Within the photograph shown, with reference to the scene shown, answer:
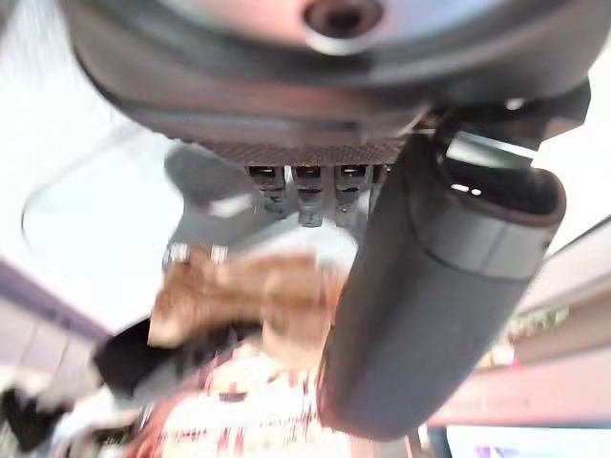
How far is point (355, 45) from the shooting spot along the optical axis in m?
0.045

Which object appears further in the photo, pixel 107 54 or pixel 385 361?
pixel 385 361

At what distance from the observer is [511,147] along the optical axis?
0.054 m

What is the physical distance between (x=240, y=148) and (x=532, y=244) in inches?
2.59

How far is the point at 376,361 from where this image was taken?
0.239 ft

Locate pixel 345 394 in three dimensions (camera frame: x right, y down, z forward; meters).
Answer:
(0.006, 0.045, 0.085)

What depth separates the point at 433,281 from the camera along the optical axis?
0.057 metres

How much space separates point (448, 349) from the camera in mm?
65

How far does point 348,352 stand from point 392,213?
0.136 feet

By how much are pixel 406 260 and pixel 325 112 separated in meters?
0.033

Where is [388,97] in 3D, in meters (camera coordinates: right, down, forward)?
(0.011, -0.025, 0.051)

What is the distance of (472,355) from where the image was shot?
65mm

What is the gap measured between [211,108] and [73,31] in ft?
0.074

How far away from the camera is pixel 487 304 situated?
2.24 inches

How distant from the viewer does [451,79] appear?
47mm

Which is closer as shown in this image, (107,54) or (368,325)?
(107,54)

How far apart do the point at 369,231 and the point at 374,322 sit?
0.022 m

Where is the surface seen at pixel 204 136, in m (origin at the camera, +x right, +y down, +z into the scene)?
(-0.027, -0.024, 0.065)

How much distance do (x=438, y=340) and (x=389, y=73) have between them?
0.177 feet

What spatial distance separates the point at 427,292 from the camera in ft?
0.194
